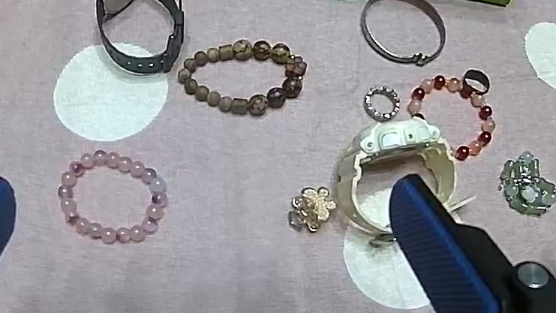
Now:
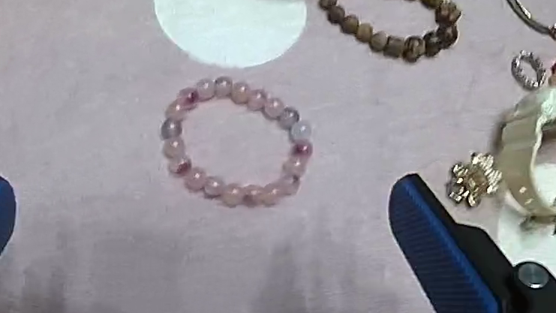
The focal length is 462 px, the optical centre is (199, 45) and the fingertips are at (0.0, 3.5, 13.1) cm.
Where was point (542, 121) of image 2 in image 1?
[360, 157]
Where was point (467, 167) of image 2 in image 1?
[301, 199]
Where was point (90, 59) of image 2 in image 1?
[11, 145]
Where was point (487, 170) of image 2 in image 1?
[317, 202]
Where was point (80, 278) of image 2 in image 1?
[11, 300]
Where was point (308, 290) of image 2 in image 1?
[168, 302]
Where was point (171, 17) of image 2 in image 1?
[65, 107]
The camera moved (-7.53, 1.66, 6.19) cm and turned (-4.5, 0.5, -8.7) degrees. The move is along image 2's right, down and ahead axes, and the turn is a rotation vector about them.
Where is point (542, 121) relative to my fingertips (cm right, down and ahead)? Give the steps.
Same point in image 1: (360, 157)
Lens distortion: too large to triangulate
Depth ≈ 15.4 cm
Right of the camera ≈ 14.5 cm
Down from the camera ≈ 3.2 cm
From the fingertips = (right, down, depth) − fingertips = (14.5, 3.2, 15.4) − (0.0, 3.5, 13.1) = (14.5, -0.3, 2.3) cm
Would the fingertips close on that exact spot? no
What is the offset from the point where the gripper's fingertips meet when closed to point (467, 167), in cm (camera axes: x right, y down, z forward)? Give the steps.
Same point in image 1: (301, 199)
Lens distortion: too large to triangulate
Depth ≈ 17.0 cm
Right of the camera ≈ 11.5 cm
Down from the camera ≈ 5.2 cm
From the fingertips = (right, down, depth) − fingertips = (11.5, 5.2, 17.0) − (0.0, 3.5, 13.1) = (11.5, 1.7, 3.9) cm
Would the fingertips close on that exact spot? no
